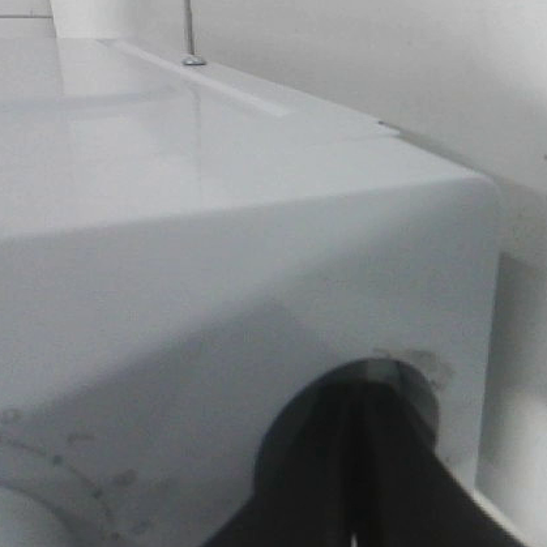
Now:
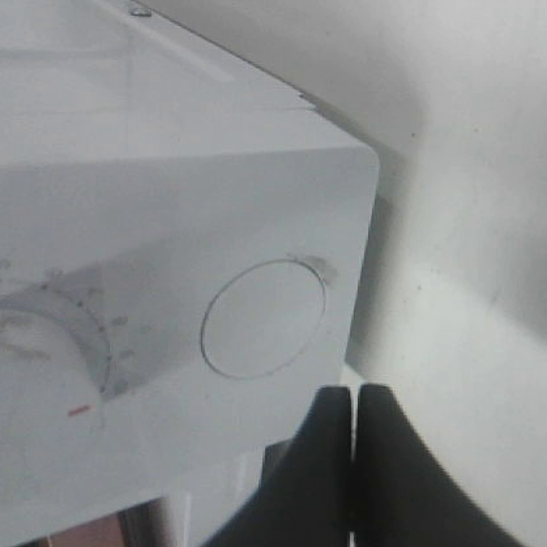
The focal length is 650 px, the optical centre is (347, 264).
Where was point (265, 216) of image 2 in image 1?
[337, 296]
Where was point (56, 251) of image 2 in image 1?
[8, 382]
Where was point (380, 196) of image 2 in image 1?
[506, 253]
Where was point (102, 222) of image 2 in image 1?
[78, 330]
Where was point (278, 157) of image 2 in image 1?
[349, 206]
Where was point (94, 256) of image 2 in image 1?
[71, 384]
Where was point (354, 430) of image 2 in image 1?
on the gripper
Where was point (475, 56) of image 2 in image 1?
out of view
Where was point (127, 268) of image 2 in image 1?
[127, 396]
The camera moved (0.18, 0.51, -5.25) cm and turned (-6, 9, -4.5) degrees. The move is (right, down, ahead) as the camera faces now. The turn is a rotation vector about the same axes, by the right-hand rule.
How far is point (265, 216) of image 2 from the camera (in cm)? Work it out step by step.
Match in image 1: (337, 296)
Lens distortion: small
With the camera's turn undone = (337, 296) rotated by (6, -9, 4.5) degrees = (234, 223)
Disparity in x = 234 − 265 = -31 px
Pixels from centre = 234 − 347 = -113 px
Depth = (focal length × move right − pixels from centre × move ahead) / disparity = (650 × 0.18 − (-113) × (-5.25)) / (-31) = (117 − 593.25) / (-31) = -476.25 / (-31) = 15.4 cm
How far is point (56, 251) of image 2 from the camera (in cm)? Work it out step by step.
Match in image 1: (8, 382)
Lens distortion: small
With the camera's turn undone = (8, 382) rotated by (6, -9, 4.5) degrees = (-136, 288)
Disparity in x = -136 − 56 = -192 px
Pixels from centre = -136 − 347 = -483 px
Depth = (focal length × move right − pixels from centre × move ahead) / disparity = (650 × 0.18 − (-483) × (-5.25)) / (-192) = (117 − 2535.75) / (-192) = -2418.75 / (-192) = 12.6 cm
